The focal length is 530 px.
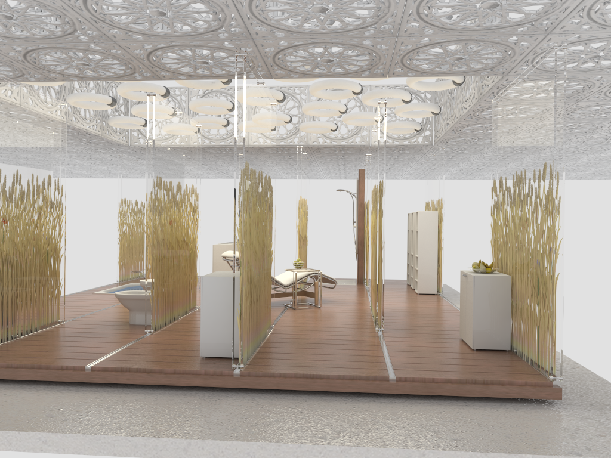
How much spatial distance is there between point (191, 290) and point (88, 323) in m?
1.35

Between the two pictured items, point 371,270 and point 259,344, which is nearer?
point 259,344

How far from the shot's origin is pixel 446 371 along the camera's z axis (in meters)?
4.34

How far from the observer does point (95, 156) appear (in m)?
12.6

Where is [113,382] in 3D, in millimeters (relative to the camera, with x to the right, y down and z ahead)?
(-1567, 1255, 4322)

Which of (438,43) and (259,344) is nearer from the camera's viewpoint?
(438,43)

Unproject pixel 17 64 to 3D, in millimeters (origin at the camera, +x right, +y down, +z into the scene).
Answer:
(-2928, -1668, 5370)

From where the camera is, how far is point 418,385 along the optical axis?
13.5 feet

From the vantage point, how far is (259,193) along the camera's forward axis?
5.00 metres

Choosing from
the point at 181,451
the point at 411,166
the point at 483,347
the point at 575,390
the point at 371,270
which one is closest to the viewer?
the point at 181,451

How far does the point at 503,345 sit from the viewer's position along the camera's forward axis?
5068mm

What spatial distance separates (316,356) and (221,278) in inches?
44.1

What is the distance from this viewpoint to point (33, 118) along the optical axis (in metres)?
5.62

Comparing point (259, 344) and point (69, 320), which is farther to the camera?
point (69, 320)

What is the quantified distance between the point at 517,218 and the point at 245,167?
2574mm

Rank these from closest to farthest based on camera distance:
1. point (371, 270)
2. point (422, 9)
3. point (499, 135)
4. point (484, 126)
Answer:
1. point (422, 9)
2. point (499, 135)
3. point (371, 270)
4. point (484, 126)

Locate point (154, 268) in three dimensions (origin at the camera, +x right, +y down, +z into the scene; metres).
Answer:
(-1.64, 0.43, 5.73)

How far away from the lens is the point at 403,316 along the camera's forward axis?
7.03 metres

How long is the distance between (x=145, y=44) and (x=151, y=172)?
1429 mm

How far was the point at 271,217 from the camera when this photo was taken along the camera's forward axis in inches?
229

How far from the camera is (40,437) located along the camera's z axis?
3407mm

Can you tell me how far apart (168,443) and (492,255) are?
3.94 m

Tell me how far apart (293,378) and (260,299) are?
3.63 ft
